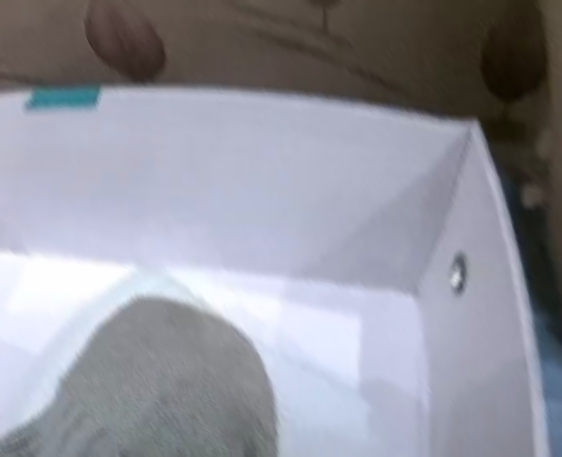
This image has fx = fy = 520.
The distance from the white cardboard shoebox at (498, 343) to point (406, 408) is 9.4 centimetres.
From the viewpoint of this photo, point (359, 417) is 23.8 centimetres away.
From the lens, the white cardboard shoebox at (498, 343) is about 16.0 centimetres away.
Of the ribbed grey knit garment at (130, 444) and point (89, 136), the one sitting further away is point (89, 136).
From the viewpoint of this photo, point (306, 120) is 21.5 centimetres away.
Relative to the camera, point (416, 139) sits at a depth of 21.4 centimetres.
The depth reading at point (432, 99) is 36.9 centimetres.
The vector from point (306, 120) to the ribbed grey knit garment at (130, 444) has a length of 16.4 centimetres.
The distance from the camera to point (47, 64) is 37.3 centimetres.
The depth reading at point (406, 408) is 23.9 centimetres.
